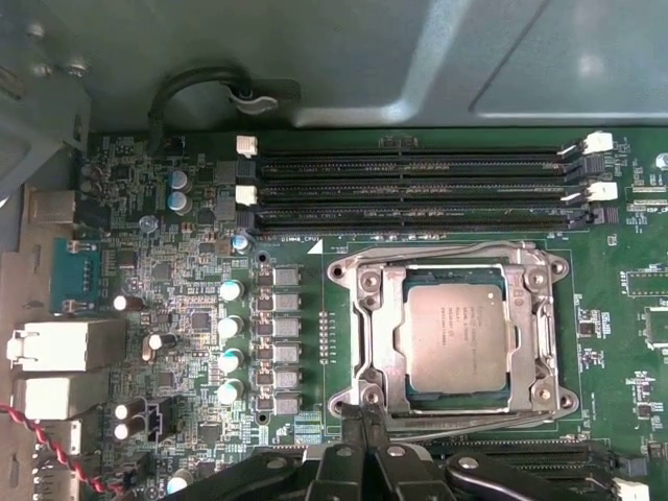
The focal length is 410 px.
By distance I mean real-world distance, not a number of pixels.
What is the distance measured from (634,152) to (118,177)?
0.230m

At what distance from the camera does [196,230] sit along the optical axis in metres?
0.178

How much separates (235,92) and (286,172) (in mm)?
38

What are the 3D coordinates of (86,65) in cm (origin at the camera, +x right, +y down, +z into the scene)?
(-8.0, -6.1, 13.1)

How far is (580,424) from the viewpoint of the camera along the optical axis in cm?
17.0

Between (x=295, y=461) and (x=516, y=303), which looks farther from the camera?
(x=516, y=303)

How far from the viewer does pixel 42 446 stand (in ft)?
0.504

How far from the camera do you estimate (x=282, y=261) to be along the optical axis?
6.95 inches

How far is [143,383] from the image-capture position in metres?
0.171

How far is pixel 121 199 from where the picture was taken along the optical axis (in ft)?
0.590

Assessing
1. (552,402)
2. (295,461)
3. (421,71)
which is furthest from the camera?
(552,402)

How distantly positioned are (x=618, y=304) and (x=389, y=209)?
0.106m

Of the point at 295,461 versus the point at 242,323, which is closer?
the point at 295,461

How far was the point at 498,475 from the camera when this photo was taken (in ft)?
0.316

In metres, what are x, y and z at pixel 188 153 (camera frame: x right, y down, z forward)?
(-0.065, -0.045, 0.182)

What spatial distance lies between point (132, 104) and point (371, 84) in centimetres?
9.3

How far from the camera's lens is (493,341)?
16.5 cm

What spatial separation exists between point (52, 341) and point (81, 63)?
0.095 metres

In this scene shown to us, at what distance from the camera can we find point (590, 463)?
0.535ft

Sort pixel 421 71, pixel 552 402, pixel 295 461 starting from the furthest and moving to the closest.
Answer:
pixel 552 402, pixel 421 71, pixel 295 461

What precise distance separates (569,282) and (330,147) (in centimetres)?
11.9

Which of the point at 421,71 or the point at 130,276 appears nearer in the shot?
the point at 421,71

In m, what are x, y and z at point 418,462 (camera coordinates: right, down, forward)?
(0.021, 0.051, 0.101)
